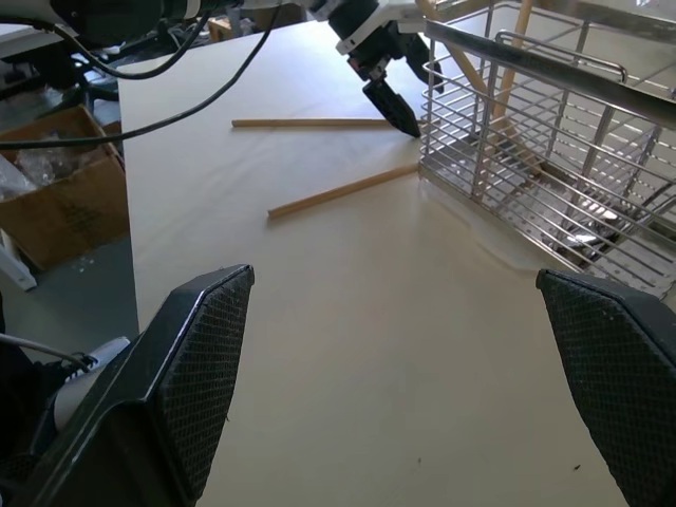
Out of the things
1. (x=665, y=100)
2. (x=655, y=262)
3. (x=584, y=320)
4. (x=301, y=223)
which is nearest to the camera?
(x=584, y=320)

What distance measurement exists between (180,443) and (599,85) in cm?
21.7

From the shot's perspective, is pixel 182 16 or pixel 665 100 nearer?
pixel 665 100

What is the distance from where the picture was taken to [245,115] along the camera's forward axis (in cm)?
50.3

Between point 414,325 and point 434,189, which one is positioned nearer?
point 414,325

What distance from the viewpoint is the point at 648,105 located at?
177 millimetres

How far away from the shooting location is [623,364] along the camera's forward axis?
7.0 centimetres

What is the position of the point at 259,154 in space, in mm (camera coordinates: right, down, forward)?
(-77, -106, 443)

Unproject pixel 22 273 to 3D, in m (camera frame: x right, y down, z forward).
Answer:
(-0.878, 0.055, 1.168)

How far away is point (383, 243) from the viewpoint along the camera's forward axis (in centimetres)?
33.2

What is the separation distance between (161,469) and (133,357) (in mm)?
17

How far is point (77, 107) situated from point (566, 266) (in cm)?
156.4

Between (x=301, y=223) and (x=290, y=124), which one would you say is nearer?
(x=301, y=223)

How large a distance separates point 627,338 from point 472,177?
31.3 centimetres

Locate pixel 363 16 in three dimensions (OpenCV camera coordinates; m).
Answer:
(0.028, -0.207, 0.360)

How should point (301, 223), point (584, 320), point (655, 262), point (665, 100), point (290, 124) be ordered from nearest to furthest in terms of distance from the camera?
point (584, 320), point (665, 100), point (655, 262), point (301, 223), point (290, 124)

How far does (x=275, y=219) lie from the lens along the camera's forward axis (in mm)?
367

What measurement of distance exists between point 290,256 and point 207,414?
10.40 inches

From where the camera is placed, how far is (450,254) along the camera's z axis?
31.5cm

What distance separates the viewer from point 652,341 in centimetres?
6.5

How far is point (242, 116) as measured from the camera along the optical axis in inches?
19.83

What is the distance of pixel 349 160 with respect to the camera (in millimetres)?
418
